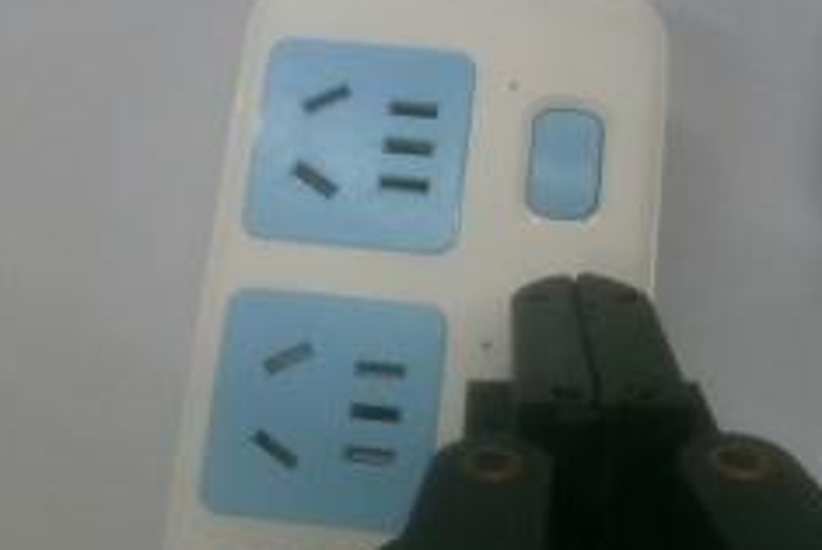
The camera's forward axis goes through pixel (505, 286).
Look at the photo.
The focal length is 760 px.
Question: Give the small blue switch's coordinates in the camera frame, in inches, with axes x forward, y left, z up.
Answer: (4.8, -0.4, 0.8)

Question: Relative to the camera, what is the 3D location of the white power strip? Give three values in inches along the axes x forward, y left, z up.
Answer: (4.8, 0.4, 0.8)

